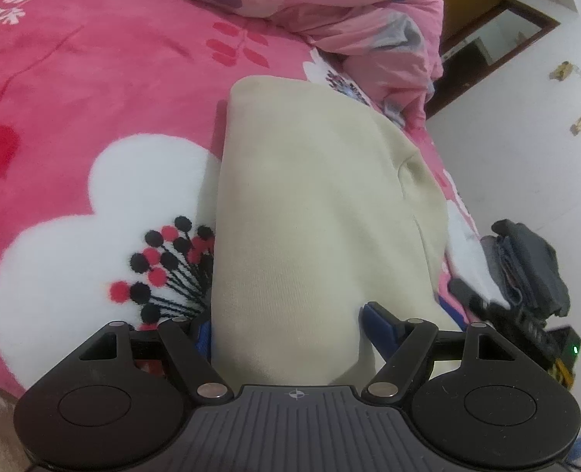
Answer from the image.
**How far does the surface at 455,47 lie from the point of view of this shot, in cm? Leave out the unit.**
199.2

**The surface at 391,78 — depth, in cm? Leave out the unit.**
55.4

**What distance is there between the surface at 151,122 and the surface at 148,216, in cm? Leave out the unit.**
7.6

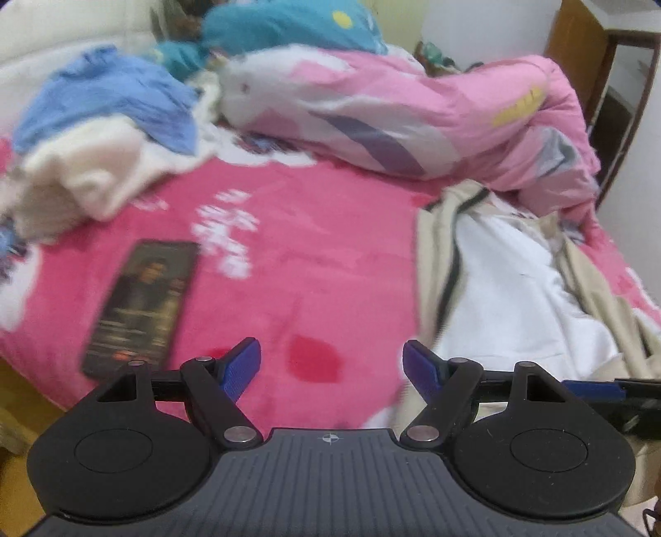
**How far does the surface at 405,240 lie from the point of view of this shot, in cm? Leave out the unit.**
38.7

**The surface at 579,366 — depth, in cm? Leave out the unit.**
20.1

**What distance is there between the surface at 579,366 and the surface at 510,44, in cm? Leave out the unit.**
248.4

